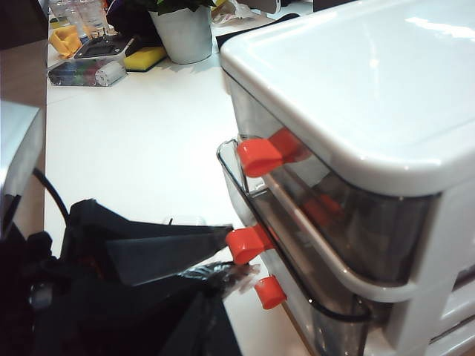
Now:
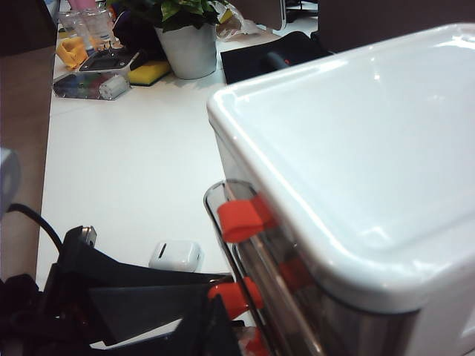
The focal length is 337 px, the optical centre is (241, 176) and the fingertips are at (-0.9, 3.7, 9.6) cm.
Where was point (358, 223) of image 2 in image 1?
[372, 131]
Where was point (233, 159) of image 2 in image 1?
[249, 100]
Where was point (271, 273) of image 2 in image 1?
[289, 209]
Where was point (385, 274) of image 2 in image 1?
[405, 161]
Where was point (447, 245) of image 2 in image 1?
[456, 140]
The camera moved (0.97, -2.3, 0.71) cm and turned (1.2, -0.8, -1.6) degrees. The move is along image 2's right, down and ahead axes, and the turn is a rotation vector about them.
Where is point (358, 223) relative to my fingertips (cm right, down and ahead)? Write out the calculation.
Match in image 1: (372, 131)
Lens distortion: small
Without the rotation = (372, 131) rotated by (-1.2, 0.8, 1.6) degrees = (378, 142)
Parallax in y = 142 - 223 = -81 px
Pixels from centre = 142 - 176 = -34 px
Depth = (focal length · move down - pixels from centre · move ahead) / parallax = (337 · (-2.3) - (-34) · 0.71) / (-81) = (-775.1 - (-24.14)) / (-81) = -750.96 / (-81) = 9.3 cm
Right of the camera = (x - centre x) · depth / focal length = (358 - 241) · 9.3 / 337 = 3.2 cm
Down from the camera = (y - centre y) · depth / focal length = (223 - 176) · 9.3 / 337 = 1.3 cm
Offset = (right, down, depth) - fingertips = (3.2, 1.3, 9.3) - (-0.9, 3.7, 9.6) = (4.1, -2.4, -0.3) cm
Between the fingers? no
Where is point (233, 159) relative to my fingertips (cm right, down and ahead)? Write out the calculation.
Match in image 1: (249, 100)
Lens distortion: small
Without the rotation = (249, 100) rotated by (-1.2, 0.8, 1.6) degrees = (256, 108)
Parallax in y = 108 - 159 = -51 px
Pixels from centre = 108 - 176 = -68 px
Depth = (focal length · move down - pixels from centre · move ahead) / parallax = (337 · (-2.3) - (-68) · 0.71) / (-51) = (-775.1 - (-48.28)) / (-51) = -726.82 / (-51) = 14.3 cm
Right of the camera = (x - centre x) · depth / focal length = (233 - 241) · 14.3 / 337 = -0.3 cm
Down from the camera = (y - centre y) · depth / focal length = (159 - 176) · 14.3 / 337 = -0.7 cm
Offset = (right, down, depth) - fingertips = (-0.3, -0.7, 14.3) - (-0.9, 3.7, 9.6) = (0.6, -4.4, 4.7) cm
Between the fingers? no
